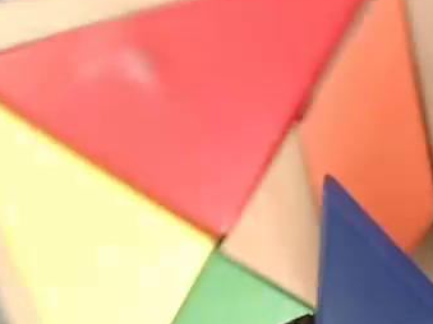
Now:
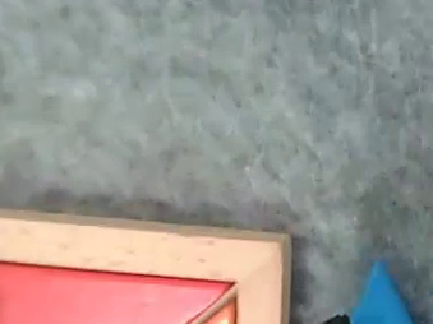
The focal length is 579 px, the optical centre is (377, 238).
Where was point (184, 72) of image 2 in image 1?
out of view
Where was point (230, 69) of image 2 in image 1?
out of view
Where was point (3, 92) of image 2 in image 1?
out of view
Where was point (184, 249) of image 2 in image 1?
out of view
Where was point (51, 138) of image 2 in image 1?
out of view
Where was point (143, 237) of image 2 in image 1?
out of view
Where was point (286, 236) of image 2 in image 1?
out of view
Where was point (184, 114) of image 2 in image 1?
out of view
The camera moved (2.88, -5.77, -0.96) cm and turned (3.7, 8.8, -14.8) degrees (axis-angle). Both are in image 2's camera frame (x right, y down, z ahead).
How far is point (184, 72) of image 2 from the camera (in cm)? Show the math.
Match in image 1: out of view, so can't triangulate
Depth ~ 12.2 cm
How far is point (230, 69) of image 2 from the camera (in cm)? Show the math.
Match in image 1: out of view, so can't triangulate
Depth ~ 12.2 cm
